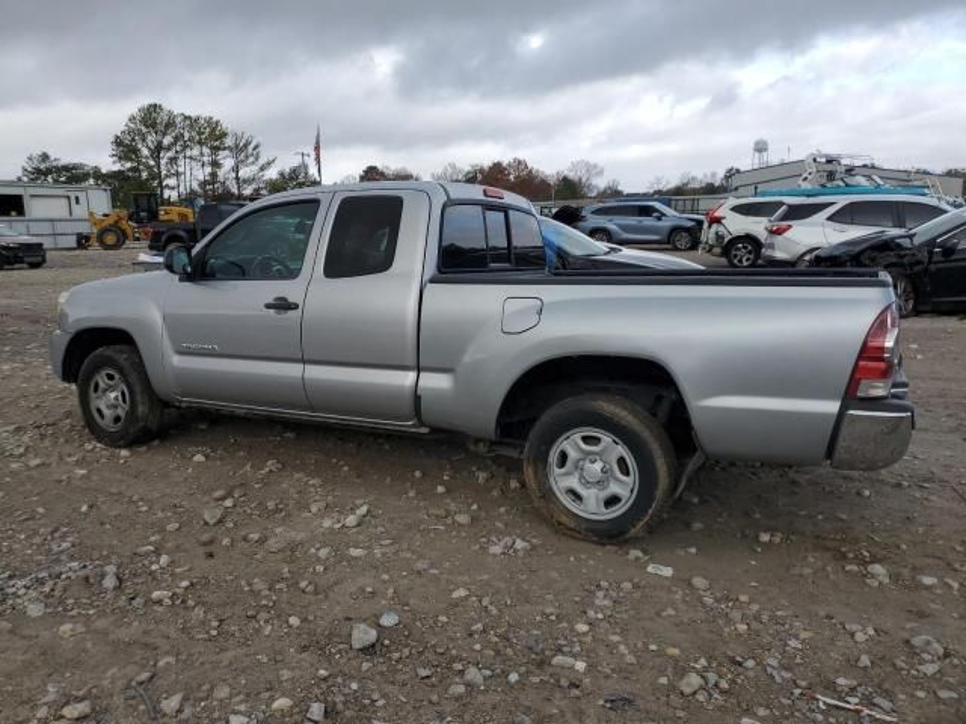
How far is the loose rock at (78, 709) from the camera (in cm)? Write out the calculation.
Opposite edges: (59, 714), (92, 708)
Physical span ≈ 11.3 cm
Span in the image = √((92 − 59)² + (714 − 708)²) = 34 px
Focal length ≈ 740 px
Distance from the camera = focal length × physical span ÷ span in the image = 740 × 11.3 ÷ 34 = 245.9 cm
